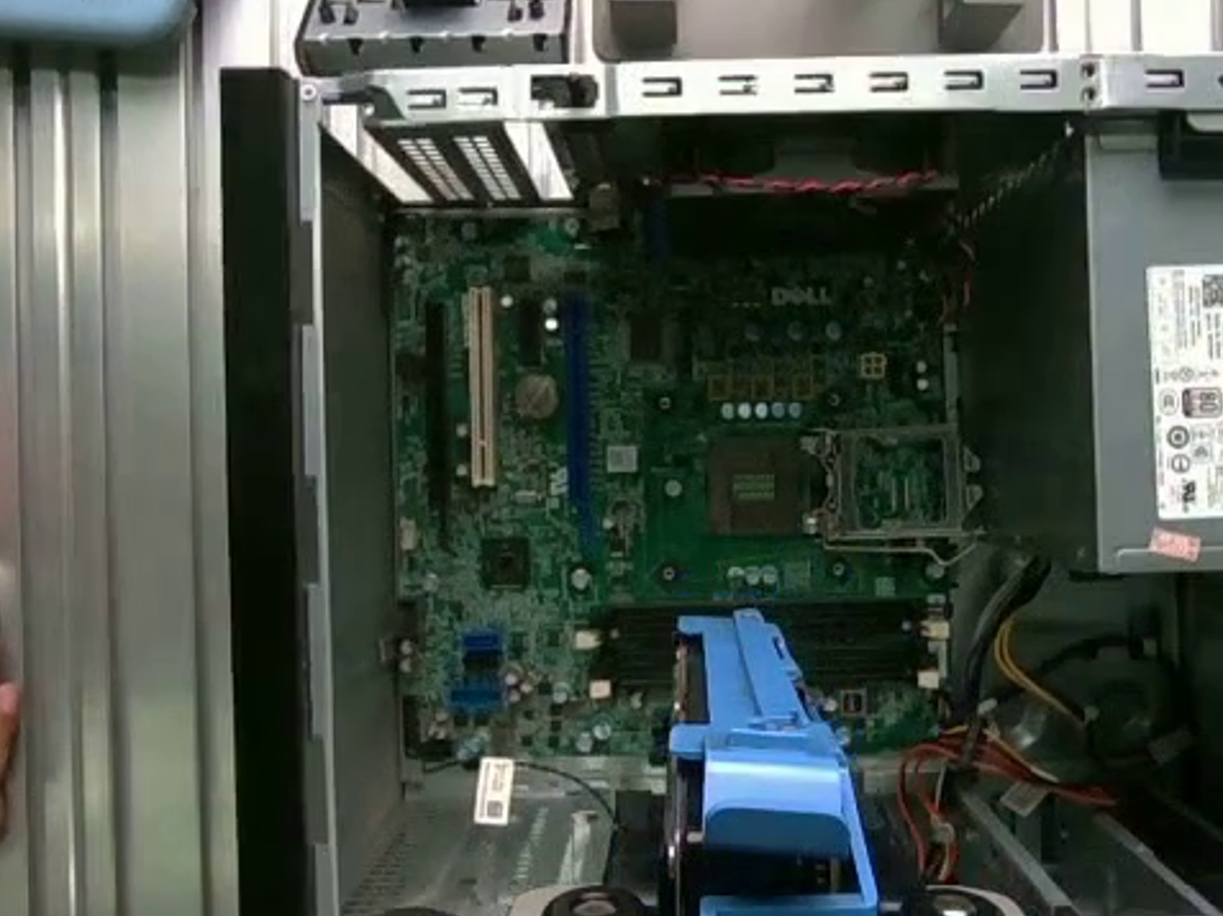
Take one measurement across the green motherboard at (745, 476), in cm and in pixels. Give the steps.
Physical span ~ 24.5 cm
Edge pixels: (398, 484), (965, 472)
Span in the image = sqrt((965 - 398)**2 + (484 - 472)**2) = 567 px
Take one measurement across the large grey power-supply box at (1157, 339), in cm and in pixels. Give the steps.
Physical span ~ 13.2 cm
Edge pixels: (1151, 136), (1165, 567)
Span in the image = sqrt((1165 - 1151)**2 + (567 - 136)**2) = 431 px
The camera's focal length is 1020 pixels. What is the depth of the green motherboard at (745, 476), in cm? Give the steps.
Depth = focal length * physical span / span in the image = 1020 * 24.5 / 567 = 44.1 cm
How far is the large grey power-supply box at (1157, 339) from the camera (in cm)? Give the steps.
Depth = focal length * physical span / span in the image = 1020 * 13.2 / 431 = 31.2 cm
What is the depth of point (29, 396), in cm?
46.3
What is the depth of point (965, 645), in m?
0.453
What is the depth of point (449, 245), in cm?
44.8
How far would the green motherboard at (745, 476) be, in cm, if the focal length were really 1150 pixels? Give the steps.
Depth = focal length * physical span / span in the image = 1150 * 24.5 / 567 = 49.7 cm
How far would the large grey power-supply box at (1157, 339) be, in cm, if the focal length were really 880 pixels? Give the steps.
Depth = focal length * physical span / span in the image = 880 * 13.2 / 431 = 27.0 cm
